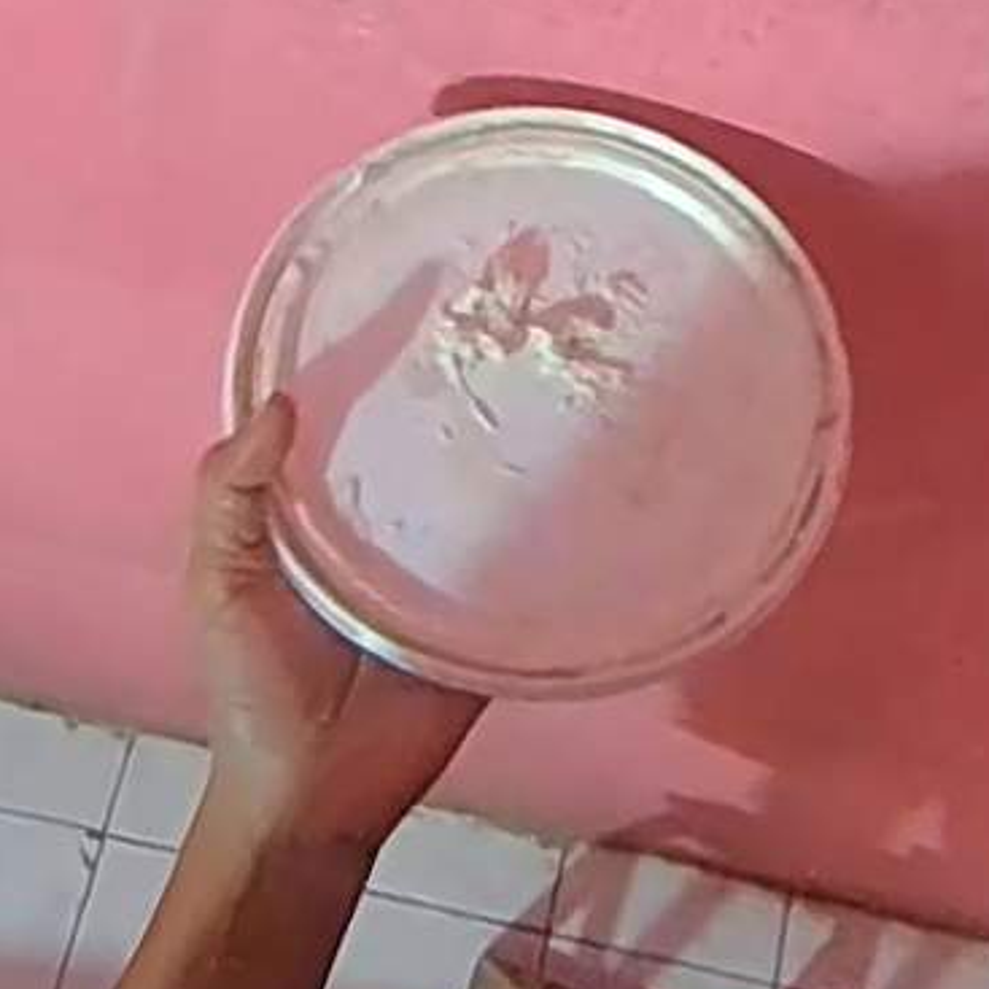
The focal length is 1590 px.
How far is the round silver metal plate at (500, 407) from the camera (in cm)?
46.7
